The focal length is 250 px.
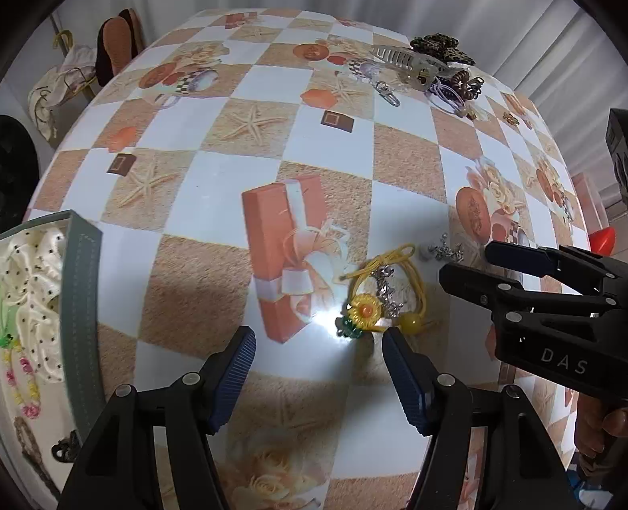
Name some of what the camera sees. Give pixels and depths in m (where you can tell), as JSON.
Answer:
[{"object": "sunflower charm", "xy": [367, 312], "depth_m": 0.130}, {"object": "grey jewelry box", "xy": [81, 298]}]

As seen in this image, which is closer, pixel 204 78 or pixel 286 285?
pixel 286 285

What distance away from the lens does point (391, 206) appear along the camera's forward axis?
16.1 cm

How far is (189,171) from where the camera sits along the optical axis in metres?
0.148

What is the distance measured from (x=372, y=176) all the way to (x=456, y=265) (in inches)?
3.29

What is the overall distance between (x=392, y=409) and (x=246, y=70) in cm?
30.9

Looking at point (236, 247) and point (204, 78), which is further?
point (204, 78)

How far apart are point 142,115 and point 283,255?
19.1 cm

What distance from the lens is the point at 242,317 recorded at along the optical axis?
0.416ft

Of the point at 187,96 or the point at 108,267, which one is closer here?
the point at 108,267

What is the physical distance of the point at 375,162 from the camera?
0.559 ft

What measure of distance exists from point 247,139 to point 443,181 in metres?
0.157

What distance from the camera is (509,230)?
0.175 m

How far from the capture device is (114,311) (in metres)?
0.114

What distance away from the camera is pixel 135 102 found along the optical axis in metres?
0.161

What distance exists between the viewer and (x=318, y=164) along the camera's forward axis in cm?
16.2

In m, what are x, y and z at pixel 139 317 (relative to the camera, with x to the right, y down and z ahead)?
(-0.104, 0.036, 0.116)

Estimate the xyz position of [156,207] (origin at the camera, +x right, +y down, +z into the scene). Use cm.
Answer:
(-10.4, -3.3, 13.7)
